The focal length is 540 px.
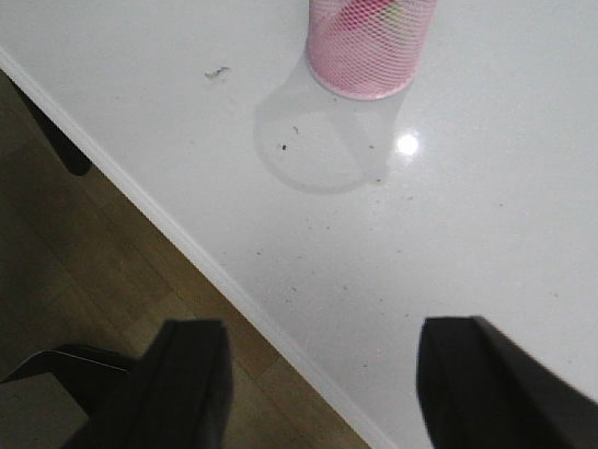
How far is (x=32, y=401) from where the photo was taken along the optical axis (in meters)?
0.844

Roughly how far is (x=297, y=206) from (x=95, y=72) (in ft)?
0.558

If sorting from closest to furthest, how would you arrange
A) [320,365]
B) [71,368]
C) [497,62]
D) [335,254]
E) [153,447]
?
1. [153,447]
2. [320,365]
3. [335,254]
4. [497,62]
5. [71,368]

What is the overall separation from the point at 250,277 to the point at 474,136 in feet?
0.584

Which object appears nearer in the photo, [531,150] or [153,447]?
[153,447]

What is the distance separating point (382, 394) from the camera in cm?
29.5

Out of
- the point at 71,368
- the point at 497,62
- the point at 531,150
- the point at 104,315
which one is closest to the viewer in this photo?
the point at 531,150

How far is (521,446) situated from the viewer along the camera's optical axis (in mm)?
79

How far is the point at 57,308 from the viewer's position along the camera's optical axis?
1110 millimetres

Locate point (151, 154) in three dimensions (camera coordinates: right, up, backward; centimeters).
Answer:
(-9.5, 4.5, -35.0)

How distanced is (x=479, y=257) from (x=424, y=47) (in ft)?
0.532

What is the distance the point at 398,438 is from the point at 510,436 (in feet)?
0.729

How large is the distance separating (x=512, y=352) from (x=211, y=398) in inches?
2.07

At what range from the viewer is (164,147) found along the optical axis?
35.3cm

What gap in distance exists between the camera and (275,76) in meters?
0.377

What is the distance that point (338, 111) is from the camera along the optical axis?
367 millimetres

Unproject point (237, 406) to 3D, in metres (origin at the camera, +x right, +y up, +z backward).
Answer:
(-0.116, -0.341, -1.026)

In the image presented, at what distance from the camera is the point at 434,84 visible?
37.6 cm

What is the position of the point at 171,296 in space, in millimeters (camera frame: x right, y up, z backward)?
(-262, -147, -1121)

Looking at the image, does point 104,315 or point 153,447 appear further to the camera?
point 104,315

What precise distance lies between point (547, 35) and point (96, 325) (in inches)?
38.44

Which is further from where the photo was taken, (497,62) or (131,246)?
(131,246)

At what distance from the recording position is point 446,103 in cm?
37.1
